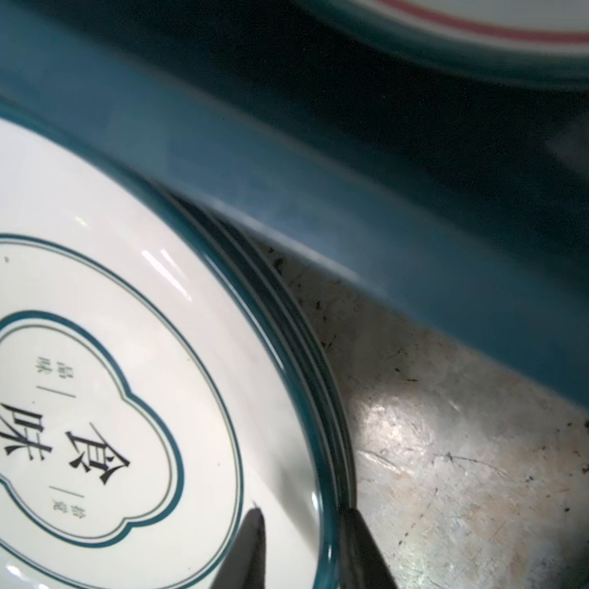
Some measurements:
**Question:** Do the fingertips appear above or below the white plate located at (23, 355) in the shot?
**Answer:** Below.

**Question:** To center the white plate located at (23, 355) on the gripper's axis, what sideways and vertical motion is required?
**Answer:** Left 8.5 cm, up 2.7 cm.

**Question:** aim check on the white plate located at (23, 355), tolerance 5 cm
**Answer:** No.

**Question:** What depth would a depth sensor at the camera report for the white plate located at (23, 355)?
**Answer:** About 11.4 cm.

